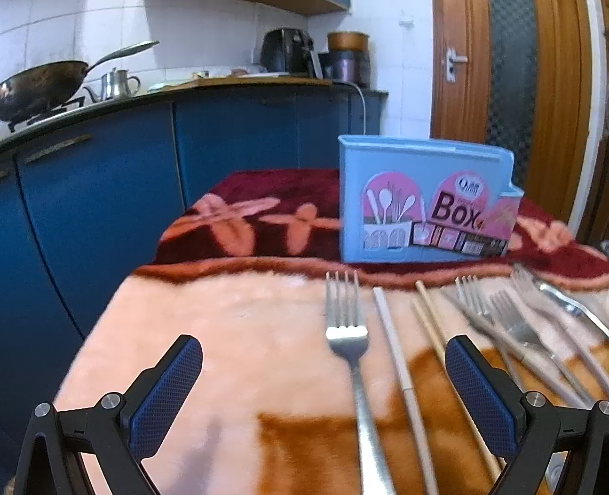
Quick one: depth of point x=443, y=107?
~1.183 m
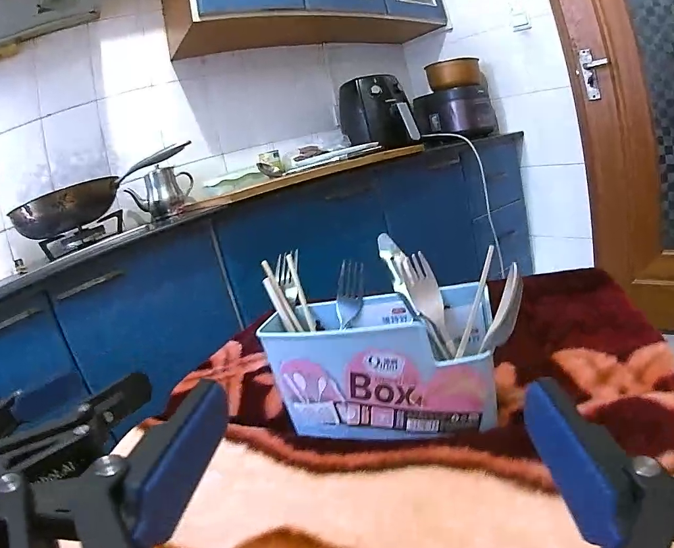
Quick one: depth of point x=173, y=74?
~1.168 m
